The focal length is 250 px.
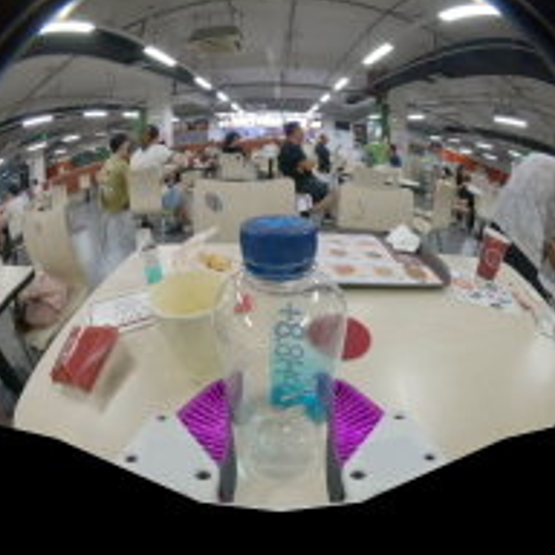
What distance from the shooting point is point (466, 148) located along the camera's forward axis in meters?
5.337

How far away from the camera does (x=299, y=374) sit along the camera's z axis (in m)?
0.093

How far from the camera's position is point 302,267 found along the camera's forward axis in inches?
3.50

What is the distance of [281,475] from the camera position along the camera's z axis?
0.545 feet

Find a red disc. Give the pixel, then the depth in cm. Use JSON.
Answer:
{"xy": [356, 336], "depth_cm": 33.9}

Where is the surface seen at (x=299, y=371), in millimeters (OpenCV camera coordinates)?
(8, 36, 92)

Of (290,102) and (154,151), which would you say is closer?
(154,151)

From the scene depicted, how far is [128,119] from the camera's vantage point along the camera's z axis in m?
5.332

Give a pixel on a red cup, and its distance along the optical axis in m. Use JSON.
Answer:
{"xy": [492, 255], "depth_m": 0.461}

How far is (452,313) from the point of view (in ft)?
1.248

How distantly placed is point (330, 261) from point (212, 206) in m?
0.473

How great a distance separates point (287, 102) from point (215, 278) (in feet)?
26.013

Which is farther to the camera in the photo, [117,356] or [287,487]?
[117,356]

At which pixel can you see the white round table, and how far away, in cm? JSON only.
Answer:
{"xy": [449, 365], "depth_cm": 27.7}

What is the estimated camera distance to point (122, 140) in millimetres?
1908

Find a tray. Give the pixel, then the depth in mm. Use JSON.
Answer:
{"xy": [362, 255], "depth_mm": 554}

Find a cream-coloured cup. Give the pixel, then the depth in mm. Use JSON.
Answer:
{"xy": [186, 296], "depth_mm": 290}

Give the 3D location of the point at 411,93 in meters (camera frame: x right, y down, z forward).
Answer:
(3.634, -5.058, 4.682)

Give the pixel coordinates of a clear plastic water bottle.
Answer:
(278, 351)

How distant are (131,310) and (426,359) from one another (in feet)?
1.489

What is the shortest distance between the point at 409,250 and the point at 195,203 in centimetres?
67.1

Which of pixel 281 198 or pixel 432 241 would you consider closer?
pixel 281 198

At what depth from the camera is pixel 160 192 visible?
189.4 cm
